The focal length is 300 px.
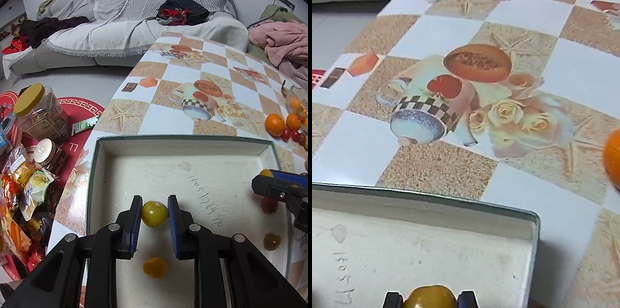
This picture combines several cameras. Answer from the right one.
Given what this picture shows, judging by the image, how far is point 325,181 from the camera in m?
0.197

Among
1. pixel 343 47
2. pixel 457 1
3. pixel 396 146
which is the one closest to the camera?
pixel 396 146

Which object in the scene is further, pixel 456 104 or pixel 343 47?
pixel 343 47

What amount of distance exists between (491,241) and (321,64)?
4.485 feet

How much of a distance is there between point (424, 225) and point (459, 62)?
132 mm

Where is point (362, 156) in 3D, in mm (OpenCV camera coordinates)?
(-72, 0, 201)

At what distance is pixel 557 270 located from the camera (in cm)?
14.2

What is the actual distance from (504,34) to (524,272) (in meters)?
0.188

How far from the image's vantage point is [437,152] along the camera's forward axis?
19.2cm

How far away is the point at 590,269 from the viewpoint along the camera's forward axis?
139 millimetres

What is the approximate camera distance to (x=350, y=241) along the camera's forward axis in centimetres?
16.6

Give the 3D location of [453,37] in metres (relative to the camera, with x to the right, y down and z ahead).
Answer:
(-0.008, -0.103, 0.247)

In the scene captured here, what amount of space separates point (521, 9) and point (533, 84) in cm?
9.9

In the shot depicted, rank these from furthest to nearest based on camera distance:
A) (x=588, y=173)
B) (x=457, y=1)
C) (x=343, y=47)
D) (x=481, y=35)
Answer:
(x=343, y=47) → (x=457, y=1) → (x=481, y=35) → (x=588, y=173)

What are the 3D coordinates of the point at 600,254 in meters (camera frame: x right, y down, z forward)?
(0.074, 0.049, 0.142)

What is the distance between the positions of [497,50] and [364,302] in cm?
20.3

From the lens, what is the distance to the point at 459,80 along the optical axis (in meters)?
0.219

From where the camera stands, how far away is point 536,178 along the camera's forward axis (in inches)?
6.71

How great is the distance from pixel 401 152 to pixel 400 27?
149mm

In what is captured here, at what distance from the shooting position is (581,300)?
13.2 centimetres

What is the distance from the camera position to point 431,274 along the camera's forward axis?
0.148m

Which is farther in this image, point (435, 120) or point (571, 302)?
point (435, 120)

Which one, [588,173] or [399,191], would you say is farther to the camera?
[588,173]
